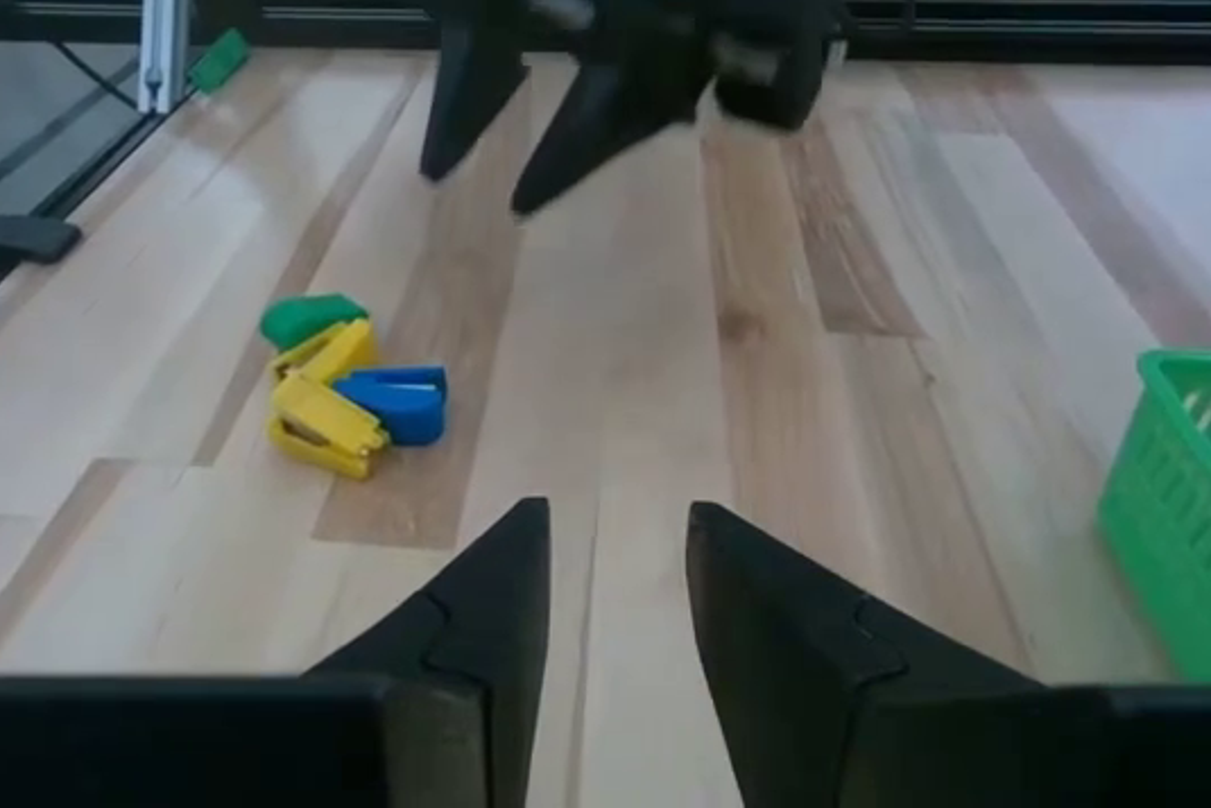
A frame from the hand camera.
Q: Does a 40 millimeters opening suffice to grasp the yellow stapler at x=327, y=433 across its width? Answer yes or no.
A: yes
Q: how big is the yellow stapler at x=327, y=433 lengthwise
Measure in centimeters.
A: 3.7 centimeters
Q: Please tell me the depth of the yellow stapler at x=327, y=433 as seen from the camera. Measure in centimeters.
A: 24.2 centimeters
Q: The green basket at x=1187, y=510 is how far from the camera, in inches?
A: 7.4 inches
